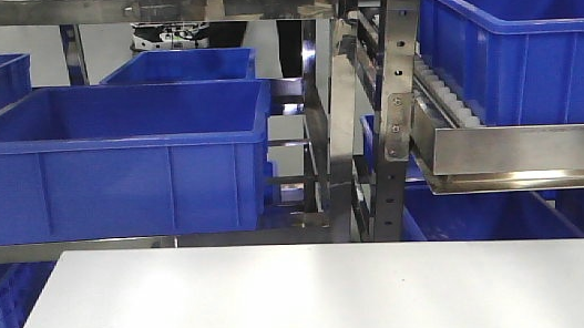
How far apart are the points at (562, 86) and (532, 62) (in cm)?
6.0
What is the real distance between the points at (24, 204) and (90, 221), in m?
0.101
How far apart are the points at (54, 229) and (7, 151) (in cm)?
14.9
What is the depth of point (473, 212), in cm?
141.6
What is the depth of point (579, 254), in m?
0.779
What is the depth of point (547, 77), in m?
0.759
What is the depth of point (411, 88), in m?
0.865
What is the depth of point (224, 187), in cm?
87.2
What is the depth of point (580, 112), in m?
0.778
